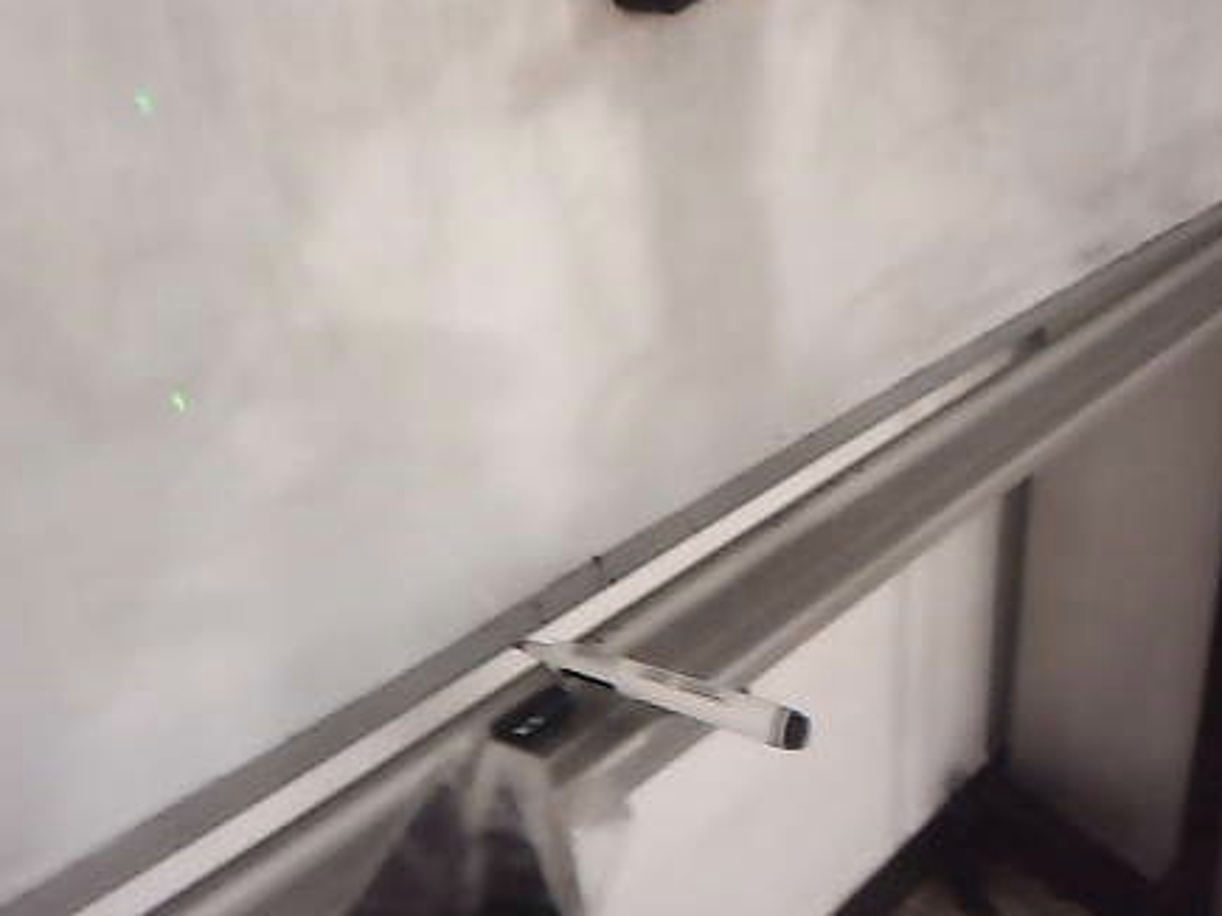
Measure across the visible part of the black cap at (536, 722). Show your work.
Actual span ≈ 3.3 cm
Opposite edges: (504, 742), (571, 701)
Span in the image = √((571 − 504)² + (742 − 701)²) = 79 px
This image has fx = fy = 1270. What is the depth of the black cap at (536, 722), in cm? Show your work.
Distance = focal length × actual span / span in the image = 1270 × 3.3 / 79 = 53.1 cm
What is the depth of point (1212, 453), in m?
1.279
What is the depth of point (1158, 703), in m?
1.435
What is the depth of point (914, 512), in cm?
65.5
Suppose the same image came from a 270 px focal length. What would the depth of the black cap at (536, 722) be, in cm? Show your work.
Distance = focal length × actual span / span in the image = 270 × 3.3 / 79 = 11.3 cm
